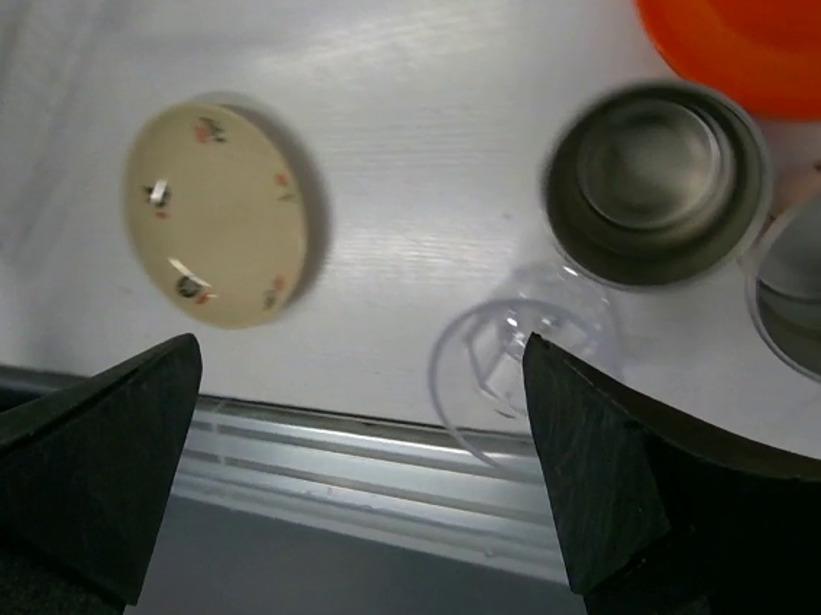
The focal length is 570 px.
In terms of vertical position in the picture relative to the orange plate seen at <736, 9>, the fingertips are further down.
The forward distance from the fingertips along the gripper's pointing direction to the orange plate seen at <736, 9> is 6.4 inches.
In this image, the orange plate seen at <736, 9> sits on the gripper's right.
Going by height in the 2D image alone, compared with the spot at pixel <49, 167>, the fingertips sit lower.
